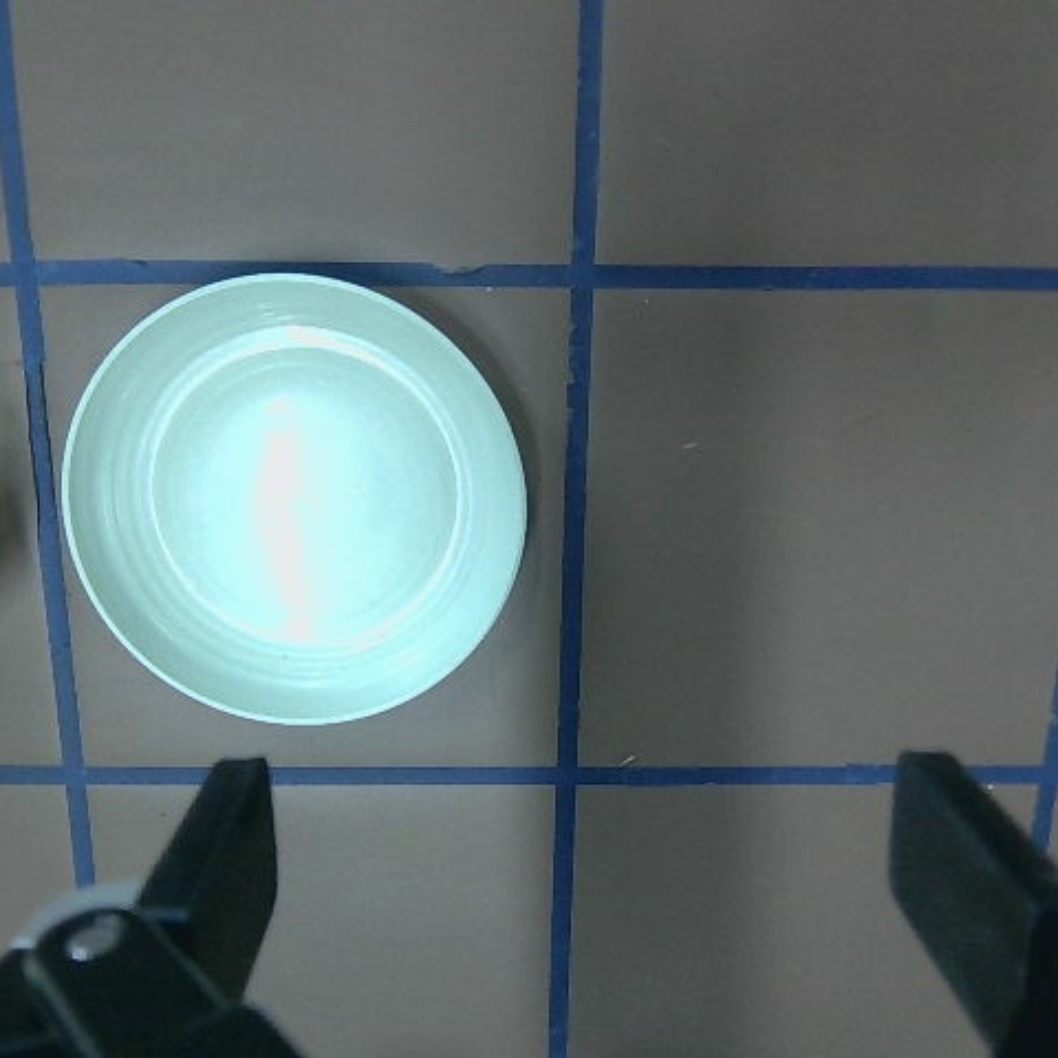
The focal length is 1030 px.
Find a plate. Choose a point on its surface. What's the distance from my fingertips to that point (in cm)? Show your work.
Where the fingertips would meet: pixel (580, 775), depth ≈ 15.9 cm
Plate: pixel (296, 472), depth ≈ 45.8 cm
Forward = object depth - fingertip depth = 45.8 - 15.9 = 29.9 cm
Right of the fingertips ≈ -10.5 cm
Down from the fingertips ≈ -6.2 cm
Total distance = √(forward² + right² + down²) = √(29.9² + (-10.5)² + (-6.2)²) = 32.3 cm
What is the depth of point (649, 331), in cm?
45.1
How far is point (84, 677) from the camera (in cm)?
48.8
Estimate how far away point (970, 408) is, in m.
0.461
